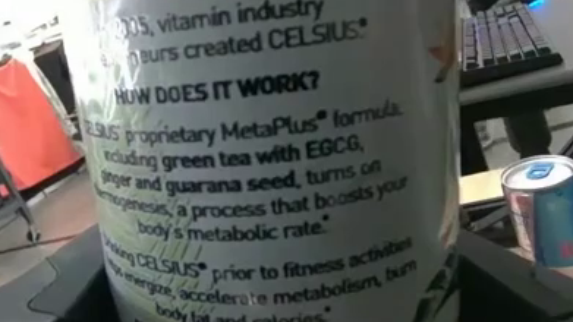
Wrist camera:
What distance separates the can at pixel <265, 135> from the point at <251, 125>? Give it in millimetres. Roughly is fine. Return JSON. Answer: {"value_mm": 2}
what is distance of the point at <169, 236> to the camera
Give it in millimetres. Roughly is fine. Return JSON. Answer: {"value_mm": 61}
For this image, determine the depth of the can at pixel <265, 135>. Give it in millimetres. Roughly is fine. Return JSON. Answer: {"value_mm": 56}
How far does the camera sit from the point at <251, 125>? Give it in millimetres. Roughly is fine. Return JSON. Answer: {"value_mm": 56}
